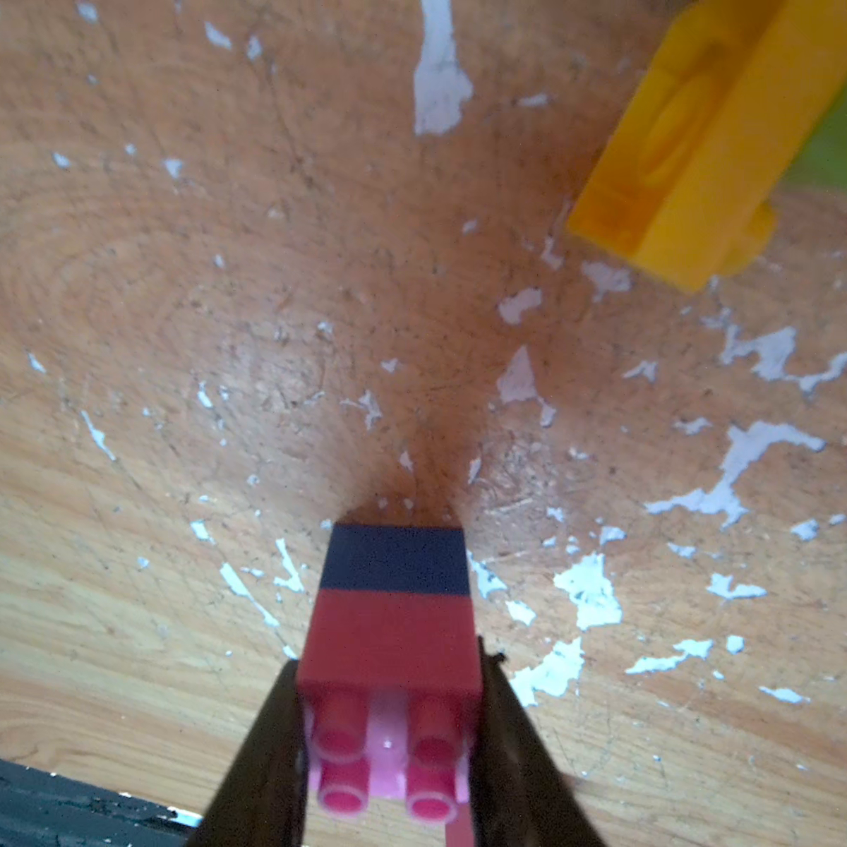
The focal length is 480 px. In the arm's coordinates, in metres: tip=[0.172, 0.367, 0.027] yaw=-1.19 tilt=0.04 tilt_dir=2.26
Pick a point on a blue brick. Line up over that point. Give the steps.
Blue brick: at (393, 559)
Going straight down, the gripper lands at: (395, 685)
Error right in the image ≈ -0.001 m
Error up in the image ≈ 0.022 m
Image right, in the arm's axes = (cos(yaw), sin(yaw)) = (cos(-1.19), sin(-1.19)) = (0.372, -0.928)
Image up, in the arm's axes = (-sin(yaw), cos(yaw)) = (0.928, 0.372)
Move = error right × image right + error up × image up = -0.001 × (0.372, -0.928) + 0.022 × (0.928, 0.372) = (0.020, 0.009) m
Target = tip + move = (0.172, 0.367) + (0.020, 0.009) = (0.192, 0.376) m
Length of the move = √(0.020² + 0.009²) = 0.022 m
Lined up already (within 0.02 m)? 0.022 ≥ 0.02, so no
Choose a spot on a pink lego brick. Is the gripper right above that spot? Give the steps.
Pink lego brick: at (392, 660)
Going straight down, the gripper lands at: (395, 685)
Error right in the image ≈ 0.000 m
Error up in the image ≈ 0.019 m
Image right, in the arm's axes = (cos(yaw), sin(yaw)) = (cos(-1.19), sin(-1.19)) = (0.372, -0.928)
Image up, in the arm's axes = (-sin(yaw), cos(yaw)) = (0.928, 0.372)
Move = error right × image right + error up × image up = 0.000 × (0.372, -0.928) + 0.019 × (0.928, 0.372) = (0.018, 0.007) m
Target = tip + move = (0.172, 0.367) + (0.018, 0.007) = (0.190, 0.374) m
Length of the move = √(0.018² + 0.007²) = 0.019 m
Lined up (within 0.02 m)? 0.019 < 0.02, so yes
